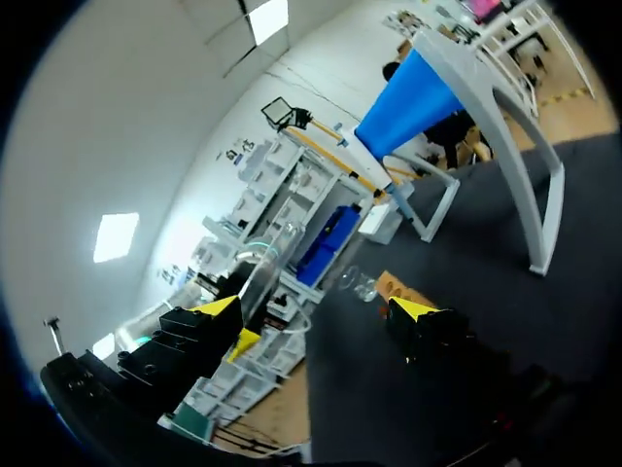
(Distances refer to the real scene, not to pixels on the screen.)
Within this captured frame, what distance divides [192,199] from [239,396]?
9.555 feet

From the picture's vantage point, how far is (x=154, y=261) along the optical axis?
2365 mm

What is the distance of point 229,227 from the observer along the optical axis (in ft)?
7.192

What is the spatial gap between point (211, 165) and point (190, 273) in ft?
4.875

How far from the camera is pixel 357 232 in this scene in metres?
2.274

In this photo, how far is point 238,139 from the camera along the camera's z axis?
7.585 feet

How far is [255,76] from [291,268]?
2.594 m

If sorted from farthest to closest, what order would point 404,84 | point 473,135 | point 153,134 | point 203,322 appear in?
point 473,135
point 153,134
point 404,84
point 203,322

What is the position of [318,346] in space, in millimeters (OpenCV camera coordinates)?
(10, 361, 551)

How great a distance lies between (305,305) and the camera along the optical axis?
2.146 meters

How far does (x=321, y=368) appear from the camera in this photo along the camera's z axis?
44.9 centimetres

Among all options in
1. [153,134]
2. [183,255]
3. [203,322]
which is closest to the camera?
[203,322]

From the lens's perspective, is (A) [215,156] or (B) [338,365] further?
(A) [215,156]

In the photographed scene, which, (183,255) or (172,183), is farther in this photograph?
(183,255)

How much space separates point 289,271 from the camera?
6.814 ft

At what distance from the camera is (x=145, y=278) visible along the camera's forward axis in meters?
2.375

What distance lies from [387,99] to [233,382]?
316.4 cm

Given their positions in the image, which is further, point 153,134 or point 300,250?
point 300,250

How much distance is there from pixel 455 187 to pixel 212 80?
7.760 feet

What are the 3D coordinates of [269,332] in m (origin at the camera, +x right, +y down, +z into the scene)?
(-0.507, 1.159, 2.040)

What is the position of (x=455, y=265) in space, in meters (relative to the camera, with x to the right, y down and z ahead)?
(0.242, 0.064, 0.291)

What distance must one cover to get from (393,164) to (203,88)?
7.980ft

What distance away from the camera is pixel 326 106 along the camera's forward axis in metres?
2.334
